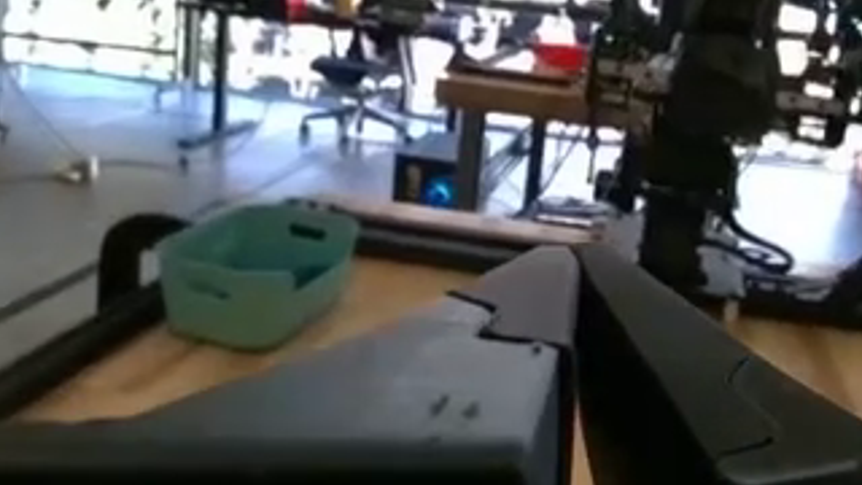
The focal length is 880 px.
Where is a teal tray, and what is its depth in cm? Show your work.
Location: (292, 249)
Edges: (162, 277), (348, 277)
Size in the image = 348 − 162 = 186 px
Real size ≈ 14.1 cm
Distance from the camera = focal length × real size ÷ size in the image = 880 × 14.1 ÷ 186 = 66.7 cm
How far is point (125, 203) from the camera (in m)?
3.74
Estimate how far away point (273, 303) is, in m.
0.59
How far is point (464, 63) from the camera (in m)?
2.39
